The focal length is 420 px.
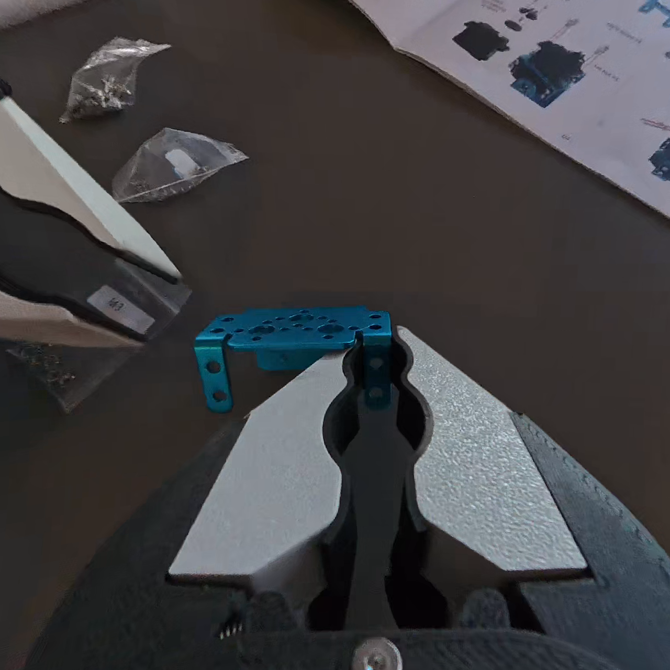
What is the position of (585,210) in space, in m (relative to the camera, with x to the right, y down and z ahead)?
(0.114, -0.056, 0.183)

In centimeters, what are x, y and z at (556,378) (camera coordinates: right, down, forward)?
(8.5, 1.6, 15.2)

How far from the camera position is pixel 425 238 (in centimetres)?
18.5

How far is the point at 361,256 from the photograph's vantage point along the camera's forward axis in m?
0.185

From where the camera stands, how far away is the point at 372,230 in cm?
19.0

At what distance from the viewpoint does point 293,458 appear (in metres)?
0.084

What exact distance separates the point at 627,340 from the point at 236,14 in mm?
271

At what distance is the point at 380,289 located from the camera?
0.177m

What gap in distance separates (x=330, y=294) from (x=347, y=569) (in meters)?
0.104

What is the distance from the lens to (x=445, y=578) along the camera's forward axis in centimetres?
6.5

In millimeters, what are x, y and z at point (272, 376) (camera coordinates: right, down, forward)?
(-22, 17, 166)

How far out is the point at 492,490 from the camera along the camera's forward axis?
0.072m

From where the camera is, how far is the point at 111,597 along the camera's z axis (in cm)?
6.2

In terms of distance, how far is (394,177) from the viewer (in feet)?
0.662
